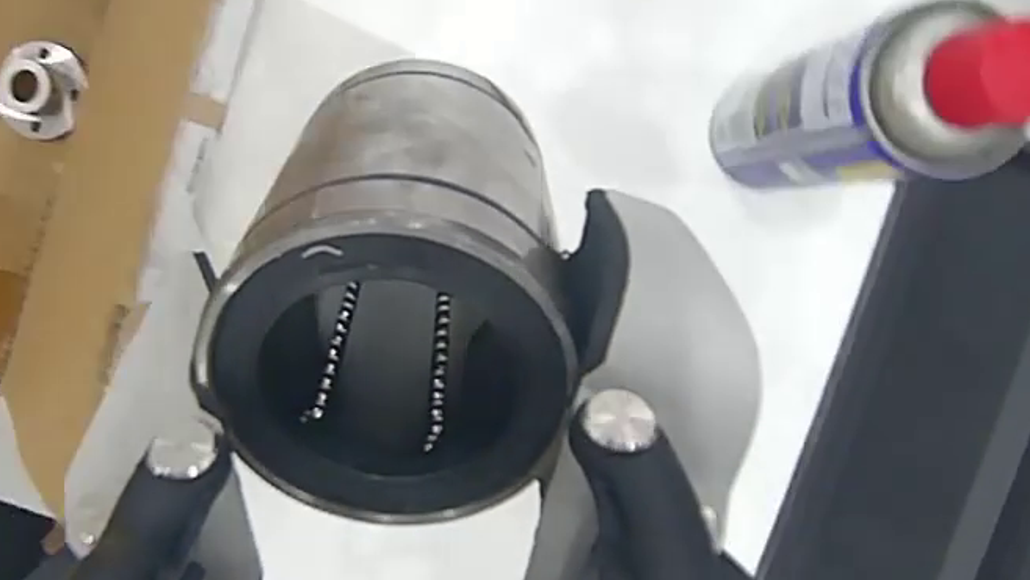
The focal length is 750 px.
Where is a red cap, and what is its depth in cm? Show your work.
Position in the image: (1002, 72)
Edge pixels: (997, 21), (1005, 124)
Size in pixels = √((1005 − 997)² + (124 − 21)²) = 103 px
Real size ≈ 3.3 cm
Depth = focal length × real size ÷ size in pixels = 750 × 3.3 ÷ 103 = 24.0 cm
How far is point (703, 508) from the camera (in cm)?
8.6
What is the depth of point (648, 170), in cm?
42.1
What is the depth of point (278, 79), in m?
0.437
